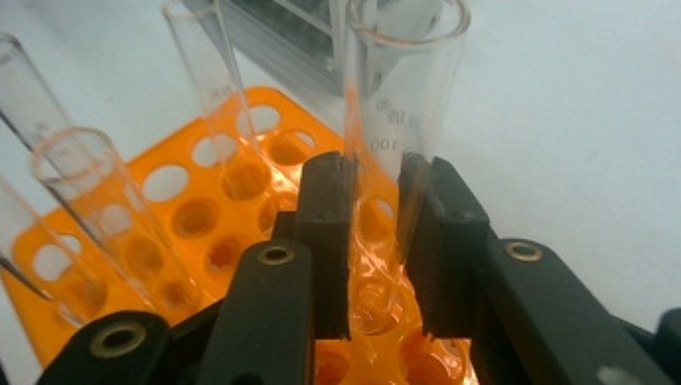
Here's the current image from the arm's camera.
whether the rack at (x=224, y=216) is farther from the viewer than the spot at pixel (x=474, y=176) No.
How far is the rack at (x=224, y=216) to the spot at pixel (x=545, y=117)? Straight line: 179 mm.
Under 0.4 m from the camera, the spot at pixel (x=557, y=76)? Yes.
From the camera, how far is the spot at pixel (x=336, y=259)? I'd say 81 mm.
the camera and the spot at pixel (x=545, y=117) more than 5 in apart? Yes.
